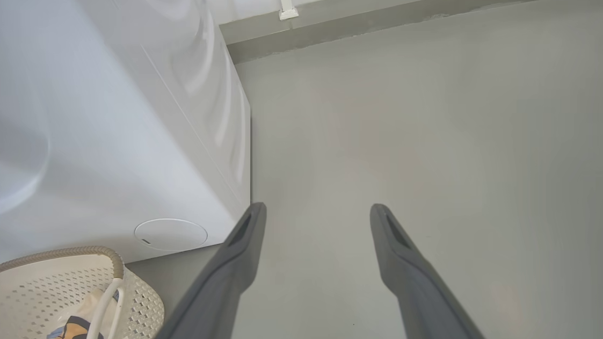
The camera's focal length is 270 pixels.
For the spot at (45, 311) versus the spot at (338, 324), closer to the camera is the spot at (338, 324).
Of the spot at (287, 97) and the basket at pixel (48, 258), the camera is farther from the spot at (287, 97).
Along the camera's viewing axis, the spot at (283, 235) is 48.7 cm out.
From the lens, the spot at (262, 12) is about 113.8 cm away.
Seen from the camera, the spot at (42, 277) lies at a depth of 41.1 cm.
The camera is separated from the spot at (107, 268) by 39.7 cm.
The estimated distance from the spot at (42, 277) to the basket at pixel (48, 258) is 6.0 cm.
